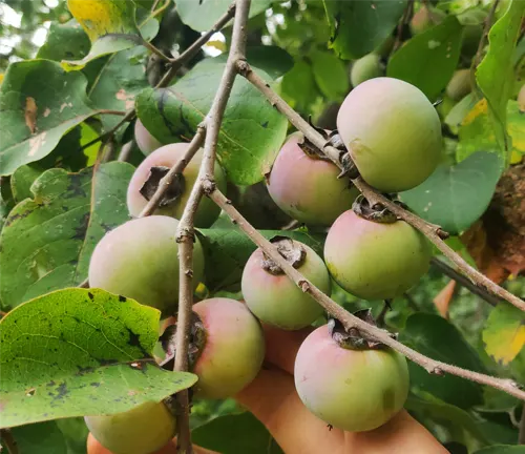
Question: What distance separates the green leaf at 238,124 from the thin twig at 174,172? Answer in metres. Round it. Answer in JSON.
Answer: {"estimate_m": 0.05}

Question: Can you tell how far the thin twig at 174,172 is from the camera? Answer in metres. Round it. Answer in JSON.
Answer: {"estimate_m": 0.38}

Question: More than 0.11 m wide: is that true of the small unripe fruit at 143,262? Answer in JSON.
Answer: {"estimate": false}

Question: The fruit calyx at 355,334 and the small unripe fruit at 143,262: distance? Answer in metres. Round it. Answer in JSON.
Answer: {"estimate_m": 0.09}

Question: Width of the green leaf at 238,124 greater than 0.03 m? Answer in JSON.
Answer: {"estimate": true}

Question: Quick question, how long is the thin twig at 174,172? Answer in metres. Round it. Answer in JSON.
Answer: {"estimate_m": 0.05}

